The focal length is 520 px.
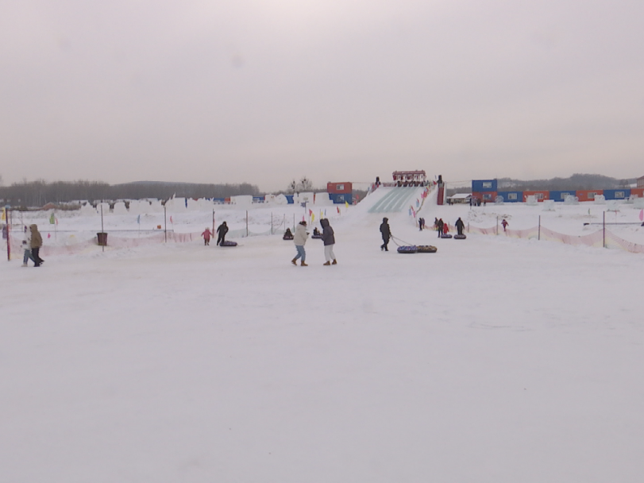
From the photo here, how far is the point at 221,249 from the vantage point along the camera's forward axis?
23321 millimetres

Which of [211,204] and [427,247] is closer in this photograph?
[427,247]

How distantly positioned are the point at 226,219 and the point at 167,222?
6274 mm

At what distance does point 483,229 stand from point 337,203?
41.8m

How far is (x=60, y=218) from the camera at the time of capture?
6367 cm

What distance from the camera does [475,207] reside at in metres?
57.4

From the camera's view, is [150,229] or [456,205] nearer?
[150,229]

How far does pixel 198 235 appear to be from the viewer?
3285 centimetres

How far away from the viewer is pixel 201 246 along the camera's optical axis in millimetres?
24357

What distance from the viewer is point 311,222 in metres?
46.1

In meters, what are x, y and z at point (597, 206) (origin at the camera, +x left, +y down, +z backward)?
(-30.55, -3.93, -59.60)

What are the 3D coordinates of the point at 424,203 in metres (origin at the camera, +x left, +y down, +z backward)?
(-11.28, -4.18, -58.14)

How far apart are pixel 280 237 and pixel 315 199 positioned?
42508mm

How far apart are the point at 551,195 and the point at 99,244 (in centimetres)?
7242

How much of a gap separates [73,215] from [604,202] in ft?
226

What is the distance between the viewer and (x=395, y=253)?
20392 millimetres

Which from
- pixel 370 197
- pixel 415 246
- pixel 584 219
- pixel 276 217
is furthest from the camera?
pixel 370 197

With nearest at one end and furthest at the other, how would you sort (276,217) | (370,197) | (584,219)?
1. (584,219)
2. (276,217)
3. (370,197)

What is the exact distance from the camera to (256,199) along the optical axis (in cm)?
7492

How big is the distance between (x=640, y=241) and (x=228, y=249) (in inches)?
801

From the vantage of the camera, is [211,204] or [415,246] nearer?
[415,246]

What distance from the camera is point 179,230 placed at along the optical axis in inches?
1691

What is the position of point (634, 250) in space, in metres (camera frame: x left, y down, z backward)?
(-10.98, 0.32, -18.99)
